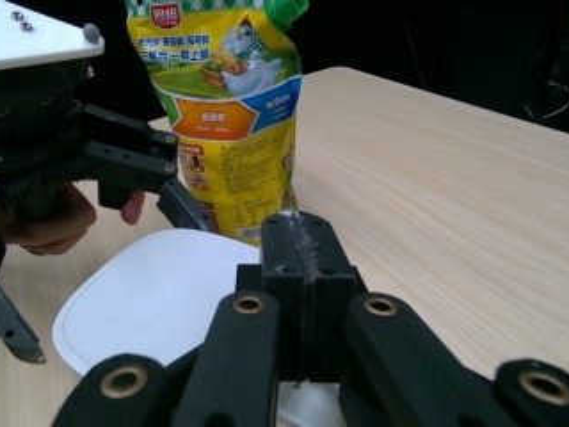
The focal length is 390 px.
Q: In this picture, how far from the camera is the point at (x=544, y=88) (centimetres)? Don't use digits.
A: one hundred forty-three centimetres
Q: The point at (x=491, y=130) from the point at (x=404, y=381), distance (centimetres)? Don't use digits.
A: forty-nine centimetres
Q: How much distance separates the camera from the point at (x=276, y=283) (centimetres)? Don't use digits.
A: eight centimetres
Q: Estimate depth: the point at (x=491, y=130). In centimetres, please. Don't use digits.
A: forty-seven centimetres
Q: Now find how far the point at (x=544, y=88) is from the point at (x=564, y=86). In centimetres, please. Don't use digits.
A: six centimetres
